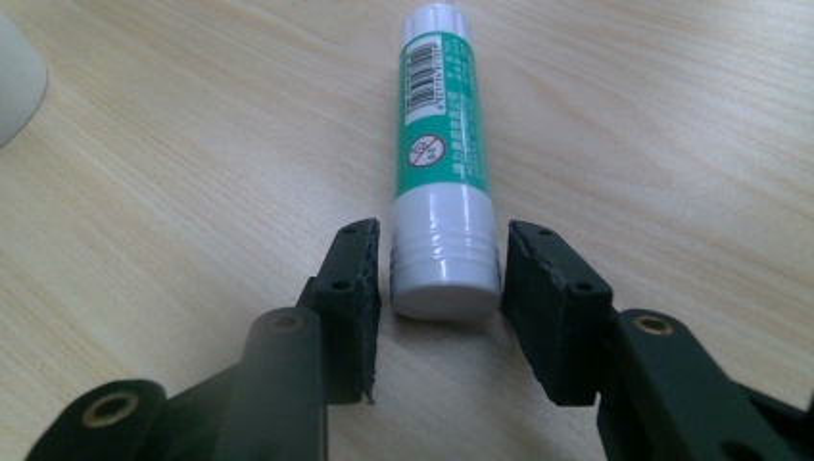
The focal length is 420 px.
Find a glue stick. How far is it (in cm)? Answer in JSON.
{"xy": [444, 271], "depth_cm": 8.1}
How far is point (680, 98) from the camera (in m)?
0.15
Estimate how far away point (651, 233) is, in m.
0.12
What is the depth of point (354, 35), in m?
0.17
